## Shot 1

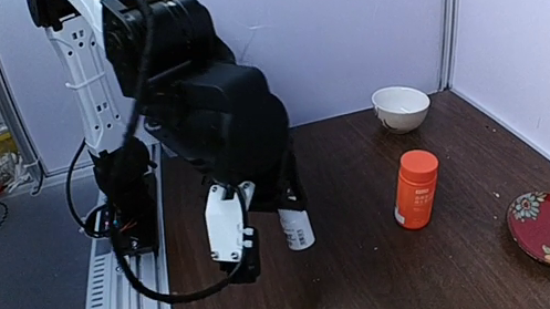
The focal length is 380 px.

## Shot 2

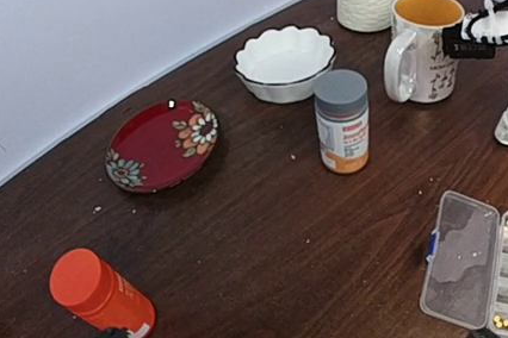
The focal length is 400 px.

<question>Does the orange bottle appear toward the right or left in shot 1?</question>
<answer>Right</answer>
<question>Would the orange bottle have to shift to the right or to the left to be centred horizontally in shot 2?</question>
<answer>Right</answer>
